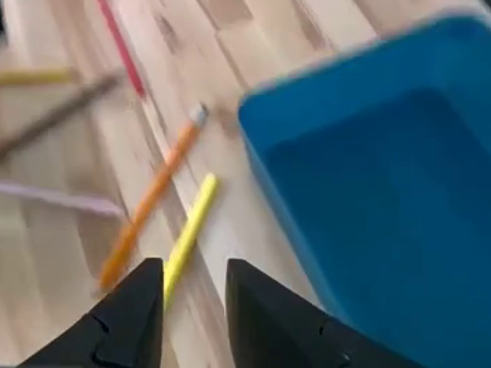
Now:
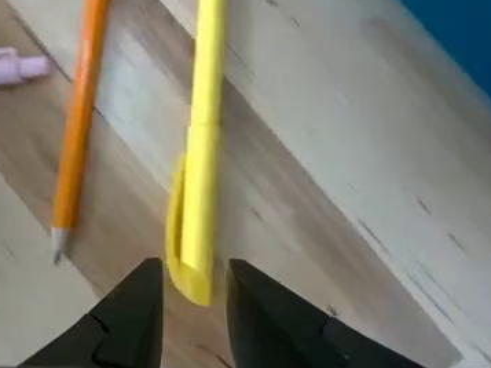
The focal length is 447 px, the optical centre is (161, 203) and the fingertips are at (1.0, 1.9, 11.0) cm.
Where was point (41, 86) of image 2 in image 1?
[116, 222]
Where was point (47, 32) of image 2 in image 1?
[128, 198]
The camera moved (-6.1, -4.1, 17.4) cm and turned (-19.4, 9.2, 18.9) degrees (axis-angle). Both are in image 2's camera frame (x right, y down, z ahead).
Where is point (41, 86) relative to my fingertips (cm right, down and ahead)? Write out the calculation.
Match in image 1: (116, 222)
Lens distortion: small, but the shift is too small to rely on once the turn is undone
Depth ≈ 16.5 cm
Right of the camera = (x - centre x) · depth / focal length = (41 - 161) · 16.5 / 447 = -4.4 cm
Down from the camera = (y - centre y) · depth / focal length = (86 - 203) · 16.5 / 447 = -4.3 cm
From the fingertips = (right, down, depth) - fingertips = (-4.4, -4.3, 16.5) - (1.0, 1.9, 11.0) = (-5.4, -6.2, 5.5) cm
Is that point where the fingertips would close? no
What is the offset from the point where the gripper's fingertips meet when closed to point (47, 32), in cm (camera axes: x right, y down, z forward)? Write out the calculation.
Match in image 1: (128, 198)
Lens distortion: small
Without the rotation = (128, 198) rotated by (19.4, -9.2, -18.9) degrees = (25, 65)
Disparity in y = 65 - 32 = 33 px
Pixels from centre = 65 - 203 = -138 px
Depth = (focal length · move down - pixels from centre · move ahead) / disparity = (447 · (-4.1) - (-138) · 17.4) / 33 = (-1832.7 - (-2401.2)) / 33 = 568.5 / 33 = 17.2 cm
Right of the camera = (x - centre x) · depth / focal length = (47 - 161) · 17.2 / 447 = -4.4 cm
Down from the camera = (y - centre y) · depth / focal length = (32 - 203) · 17.2 / 447 = -6.6 cm
From the fingertips = (right, down, depth) - fingertips = (-4.4, -6.6, 17.2) - (1.0, 1.9, 11.0) = (-5.4, -8.5, 6.2) cm
Is that point where the fingertips would close? no
